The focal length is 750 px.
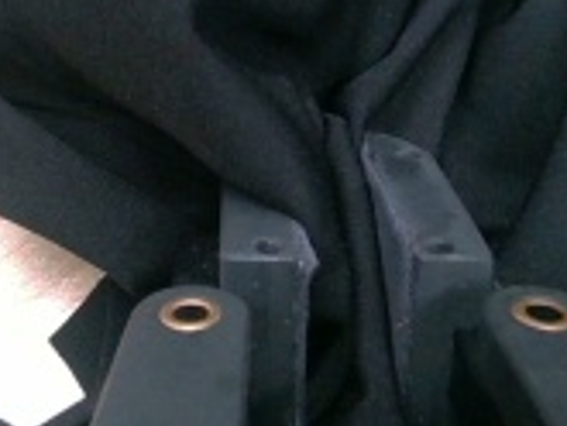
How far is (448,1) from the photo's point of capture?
0.411 ft

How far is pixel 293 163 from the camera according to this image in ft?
0.309

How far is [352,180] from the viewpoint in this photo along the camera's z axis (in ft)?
0.336

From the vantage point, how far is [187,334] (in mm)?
70

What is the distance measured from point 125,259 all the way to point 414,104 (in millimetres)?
53

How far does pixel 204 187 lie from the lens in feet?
0.392

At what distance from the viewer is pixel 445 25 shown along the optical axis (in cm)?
12.7

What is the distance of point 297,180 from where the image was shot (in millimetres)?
94

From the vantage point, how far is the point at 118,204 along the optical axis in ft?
0.365

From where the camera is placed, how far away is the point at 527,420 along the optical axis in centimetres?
6.4

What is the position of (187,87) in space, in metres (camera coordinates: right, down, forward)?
(-0.012, -0.016, 0.093)

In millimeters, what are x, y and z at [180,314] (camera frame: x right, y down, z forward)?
(-10, 10, 75)

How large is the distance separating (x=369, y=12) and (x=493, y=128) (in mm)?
32

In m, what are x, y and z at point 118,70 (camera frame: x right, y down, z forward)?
(-0.021, -0.018, 0.094)

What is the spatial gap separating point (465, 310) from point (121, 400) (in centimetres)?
3.9
